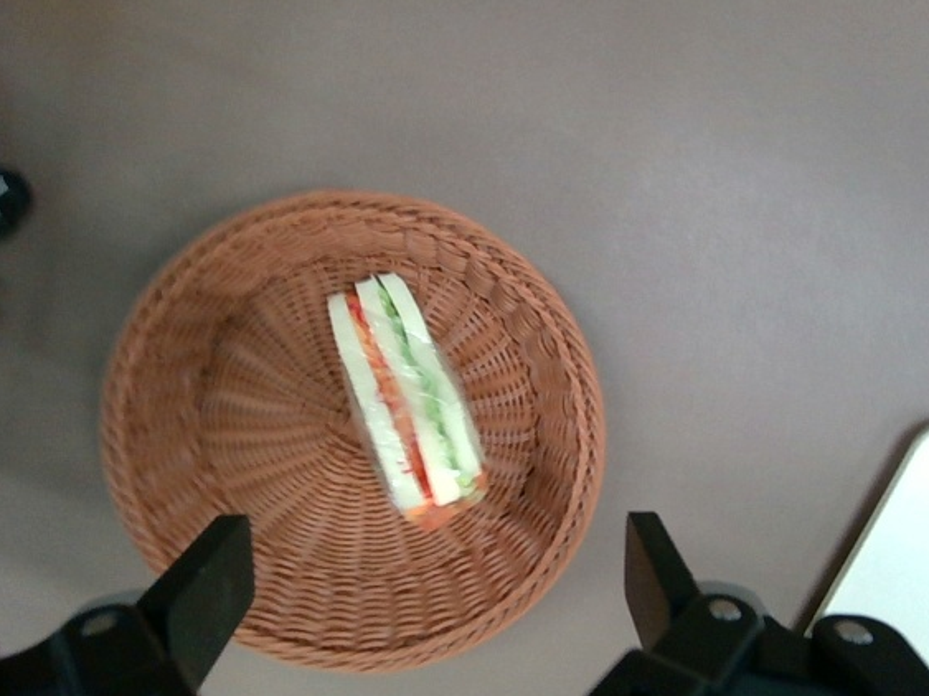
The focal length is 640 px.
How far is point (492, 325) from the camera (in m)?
0.407
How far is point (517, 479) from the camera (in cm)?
42.4
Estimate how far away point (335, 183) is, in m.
0.409
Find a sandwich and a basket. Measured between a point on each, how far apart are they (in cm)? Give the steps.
Sandwich: pixel (405, 393), depth ≈ 32.9 cm
Basket: pixel (207, 335), depth ≈ 39.6 cm
Gap across the image ≈ 13.8 cm
Depth gap = 39.6 - 32.9 = 6.7 cm
Distance = √(gap across the image² + depth gap²) = √(13.8² + 6.7²) = 15.3 cm
